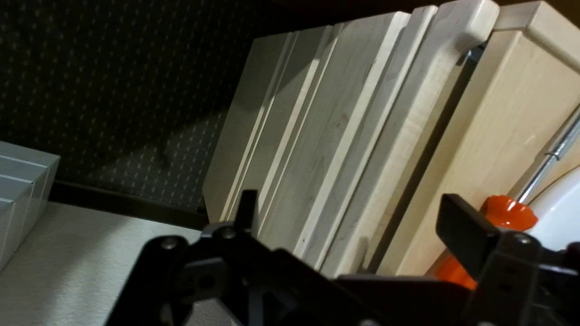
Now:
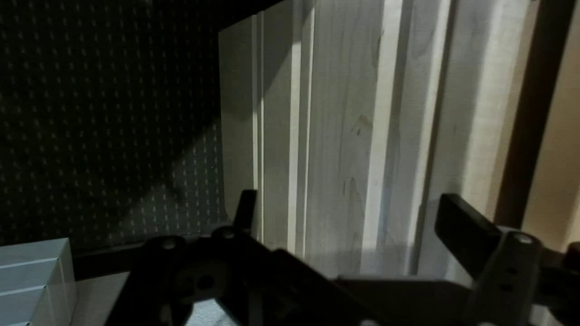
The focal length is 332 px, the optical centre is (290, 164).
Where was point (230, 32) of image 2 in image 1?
[265, 41]
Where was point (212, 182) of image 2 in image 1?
[199, 162]
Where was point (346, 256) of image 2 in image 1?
[298, 216]
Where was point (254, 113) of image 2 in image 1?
[263, 106]
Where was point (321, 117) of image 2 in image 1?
[316, 114]
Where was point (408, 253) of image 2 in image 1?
[342, 206]
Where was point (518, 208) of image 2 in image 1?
[416, 186]
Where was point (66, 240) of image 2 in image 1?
[58, 157]
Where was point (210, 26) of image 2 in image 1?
[249, 32]
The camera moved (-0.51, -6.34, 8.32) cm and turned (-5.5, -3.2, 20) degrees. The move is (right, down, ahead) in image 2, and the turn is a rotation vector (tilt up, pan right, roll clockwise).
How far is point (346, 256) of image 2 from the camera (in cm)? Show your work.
Same point in image 1: (298, 216)
Lens distortion: small
With the camera's turn undone = (298, 216) rotated by (5.5, 3.2, -20) degrees = (328, 175)
Disparity in y = 175 - 256 = -81 px
Pixels from centre = 175 - 164 = 11 px
Depth = (focal length · move down - pixels from centre · move ahead) / disparity = (332 · (-6.34) - 11 · 8.32) / (-81) = (-2104.88 - 91.52) / (-81) = -2196.4 / (-81) = 27.1 cm
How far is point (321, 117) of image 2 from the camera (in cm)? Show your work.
Same point in image 1: (316, 114)
Lens distortion: small
With the camera's turn undone = (316, 114) rotated by (5.5, 3.2, -20) degrees = (310, 72)
Disparity in y = 72 - 117 = -45 px
Pixels from centre = 72 - 164 = -92 px
Depth = (focal length · move down - pixels from centre · move ahead) / disparity = (332 · (-6.34) - (-92) · 8.32) / (-45) = (-2104.88 - (-765.44)) / (-45) = -1339.44 / (-45) = 29.8 cm
